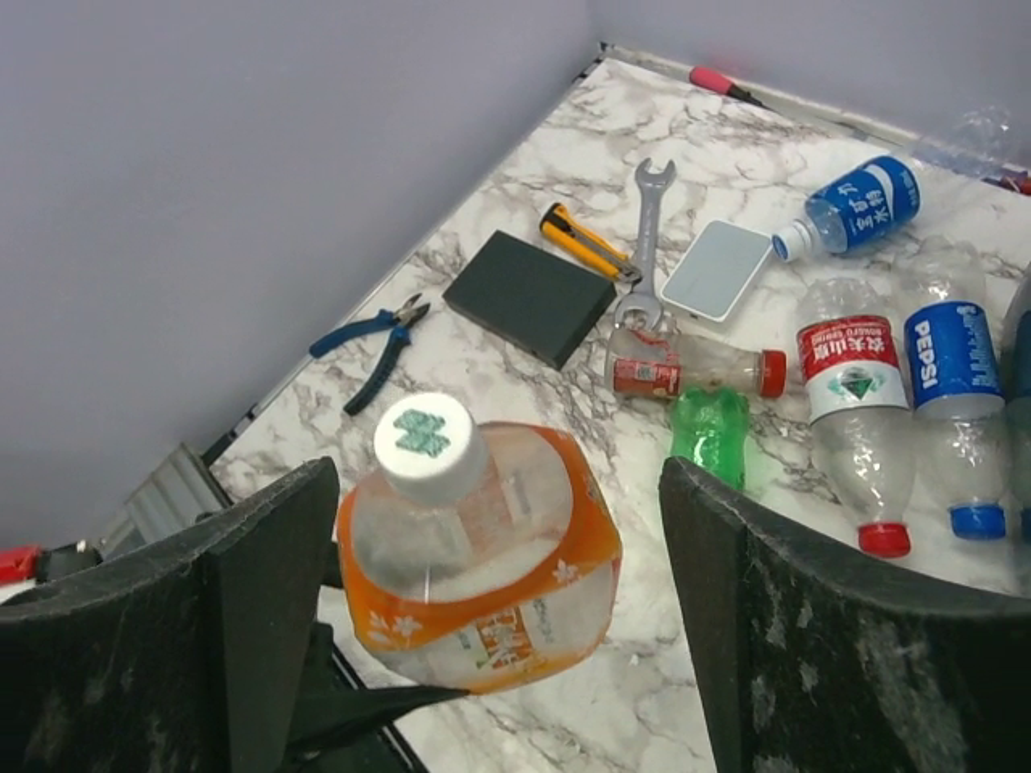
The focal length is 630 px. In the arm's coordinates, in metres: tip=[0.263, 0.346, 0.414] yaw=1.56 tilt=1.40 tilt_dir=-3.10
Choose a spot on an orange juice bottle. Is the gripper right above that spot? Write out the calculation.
Orange juice bottle: pixel (480, 548)
Spot straight below the gripper: (573, 557)
Offset right in the picture ≈ -0.023 m
Offset up in the picture ≈ -0.002 m
Picture right, in the arm's axes = (cos(yaw), sin(yaw)) = (cos(1.56), sin(1.56)) = (0.011, 1.000)
Picture up, in the arm's axes = (-sin(yaw), cos(yaw)) = (-1.000, 0.011)
Move = offset right × picture right + offset up × picture up = -0.023 × (0.011, 1.000) + (-0.002) × (-1.000, 0.011) = (0.002, -0.023) m
Target = tip + move = (0.263, 0.346) + (0.002, -0.023) = (0.265, 0.323) m
Length of the move = √(0.002² + (-0.023)²) = 0.023 m
Lined up (within 0.02 m)? 0.023 ≥ 0.02, so no
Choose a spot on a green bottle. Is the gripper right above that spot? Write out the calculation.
Green bottle: pixel (706, 419)
Spot straight below the gripper: (573, 557)
Offset right in the picture ≈ 0.052 m
Offset up in the picture ≈ 0.166 m
Picture right, in the arm's axes = (cos(yaw), sin(yaw)) = (cos(1.56), sin(1.56)) = (0.011, 1.000)
Picture up, in the arm's axes = (-sin(yaw), cos(yaw)) = (-1.000, 0.011)
Move = offset right × picture right + offset up × picture up = 0.052 × (0.011, 1.000) + 0.166 × (-1.000, 0.011) = (-0.165, 0.054) m
Target = tip + move = (0.263, 0.346) + (-0.165, 0.054) = (0.098, 0.400) m
Length of the move = √((-0.165)² + 0.054²) = 0.174 m
Lined up (within 0.02 m)? 0.174 ≥ 0.02, so no
